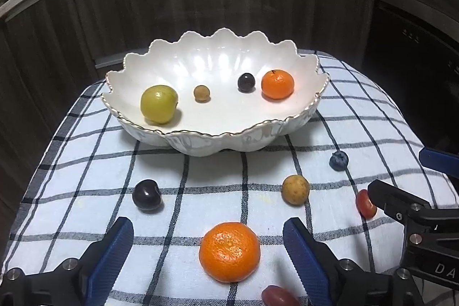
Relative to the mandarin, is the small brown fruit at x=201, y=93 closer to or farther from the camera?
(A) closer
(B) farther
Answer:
B
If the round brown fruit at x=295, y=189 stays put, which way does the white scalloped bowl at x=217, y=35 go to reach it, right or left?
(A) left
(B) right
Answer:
B
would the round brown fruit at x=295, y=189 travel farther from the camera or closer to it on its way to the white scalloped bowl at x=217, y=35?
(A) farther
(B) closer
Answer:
A
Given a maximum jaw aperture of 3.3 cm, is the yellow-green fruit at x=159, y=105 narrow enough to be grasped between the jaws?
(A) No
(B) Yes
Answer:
A
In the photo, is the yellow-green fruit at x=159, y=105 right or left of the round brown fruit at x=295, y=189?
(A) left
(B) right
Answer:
A
